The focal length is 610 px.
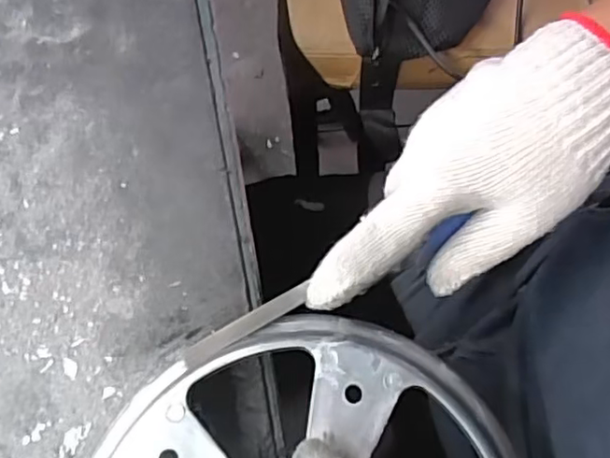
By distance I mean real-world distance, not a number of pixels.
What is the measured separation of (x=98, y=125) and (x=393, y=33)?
25.5cm

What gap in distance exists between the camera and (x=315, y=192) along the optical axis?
55.5cm

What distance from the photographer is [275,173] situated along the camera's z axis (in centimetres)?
114.5

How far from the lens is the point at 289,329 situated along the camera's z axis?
324mm

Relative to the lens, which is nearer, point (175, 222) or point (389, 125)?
point (175, 222)

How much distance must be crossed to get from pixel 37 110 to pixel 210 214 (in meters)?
0.130

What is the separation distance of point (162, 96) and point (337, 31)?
0.192 m

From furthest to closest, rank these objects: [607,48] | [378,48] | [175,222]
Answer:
[378,48]
[175,222]
[607,48]

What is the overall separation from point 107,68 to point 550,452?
0.350 meters

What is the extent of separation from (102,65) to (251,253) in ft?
0.521

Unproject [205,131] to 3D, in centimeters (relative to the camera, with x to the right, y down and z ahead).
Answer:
(-5.9, -6.1, 36.9)

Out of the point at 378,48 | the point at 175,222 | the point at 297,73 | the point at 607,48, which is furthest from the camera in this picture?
the point at 297,73

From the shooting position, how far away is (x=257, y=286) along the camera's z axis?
343 mm

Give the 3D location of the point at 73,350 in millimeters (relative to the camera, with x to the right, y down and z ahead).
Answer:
(-118, 61, 331)

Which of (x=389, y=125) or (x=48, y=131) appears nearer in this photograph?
(x=48, y=131)

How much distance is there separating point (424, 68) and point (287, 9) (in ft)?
0.441

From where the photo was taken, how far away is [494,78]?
0.293 metres

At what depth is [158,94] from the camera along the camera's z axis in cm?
38.1

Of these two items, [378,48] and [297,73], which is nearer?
[378,48]

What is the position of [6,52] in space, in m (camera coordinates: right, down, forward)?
(-0.189, -0.115, 0.394)

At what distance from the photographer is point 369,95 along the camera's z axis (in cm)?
54.2

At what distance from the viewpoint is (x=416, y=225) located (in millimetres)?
288

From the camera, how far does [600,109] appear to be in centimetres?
26.4
